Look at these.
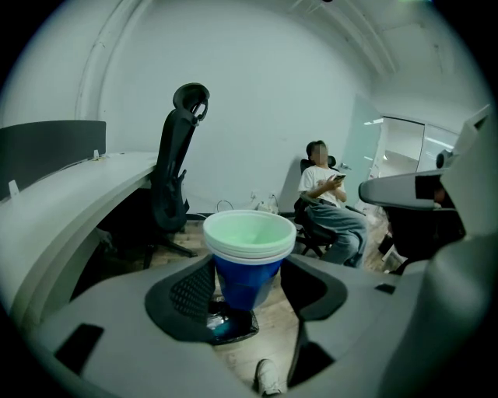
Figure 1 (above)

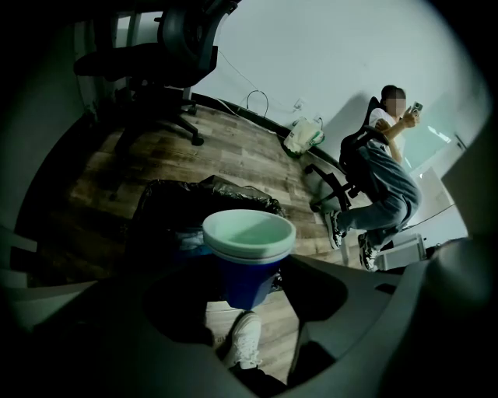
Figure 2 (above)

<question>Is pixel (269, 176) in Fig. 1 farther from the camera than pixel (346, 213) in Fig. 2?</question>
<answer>yes</answer>
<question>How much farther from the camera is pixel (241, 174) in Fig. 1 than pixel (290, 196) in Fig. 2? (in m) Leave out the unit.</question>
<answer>0.48</answer>
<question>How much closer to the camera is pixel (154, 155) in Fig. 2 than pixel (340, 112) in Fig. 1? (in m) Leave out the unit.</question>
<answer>0.78</answer>
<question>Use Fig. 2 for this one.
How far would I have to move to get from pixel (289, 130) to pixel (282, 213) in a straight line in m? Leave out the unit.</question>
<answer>1.17</answer>
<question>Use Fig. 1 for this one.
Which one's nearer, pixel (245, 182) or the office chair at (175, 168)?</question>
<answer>office chair at (175, 168)</answer>
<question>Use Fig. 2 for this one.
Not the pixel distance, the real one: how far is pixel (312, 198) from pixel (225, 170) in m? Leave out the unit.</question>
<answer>0.72</answer>
